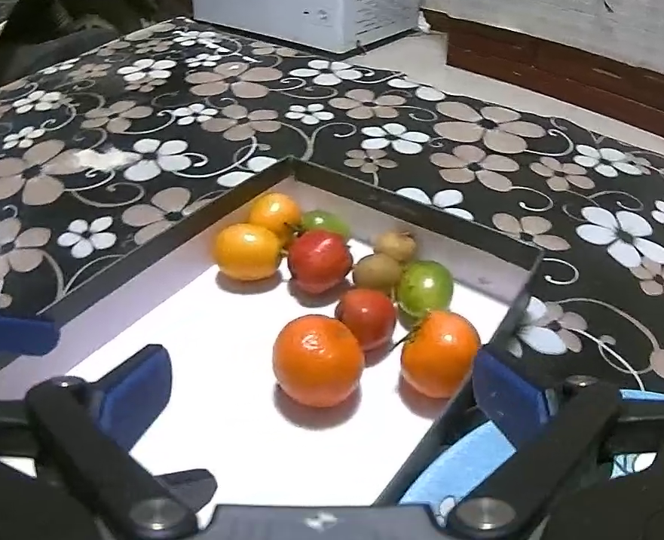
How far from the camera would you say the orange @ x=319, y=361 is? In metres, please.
approx. 0.237 m
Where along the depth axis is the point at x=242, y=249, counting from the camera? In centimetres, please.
approx. 30.7 cm
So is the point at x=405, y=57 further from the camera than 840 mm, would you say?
yes
